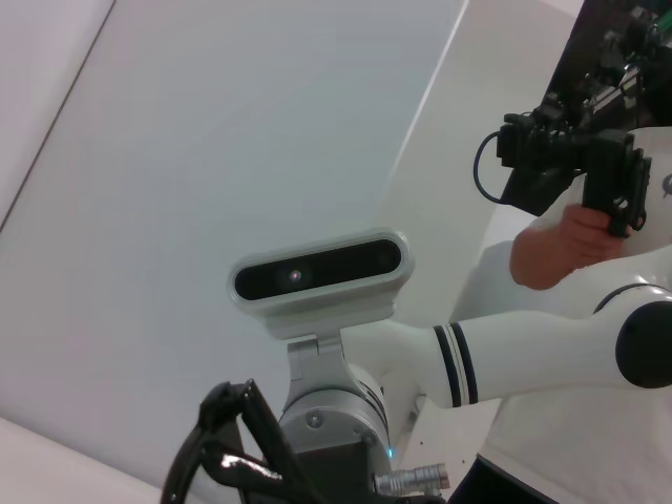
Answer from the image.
please estimate depth for pixel x=193, y=139
Give it in mm. A rough figure will do. Leave out the unit.
751
Tell me the distance between pixel x=634, y=25 and pixel x=417, y=279. Give it in mm. A rough figure will do. Leave out the unit.
918
From the camera's point of view, which is nearer: pixel x=417, y=279 or pixel x=247, y=180?
pixel x=247, y=180
which one closer to camera, pixel x=656, y=36 or pixel x=97, y=207?
pixel x=97, y=207
does pixel x=133, y=29 exceed 400 mm in distance from the camera
Yes
What is the distance between pixel x=656, y=36 and pixel x=247, y=180, measured point to point? Give it in mm. A rough figure will do. Leave out the unit.
823
What distance is pixel x=634, y=25 from the camera at? Give it in mm. A rough figure will do. Leave out the unit.
1175
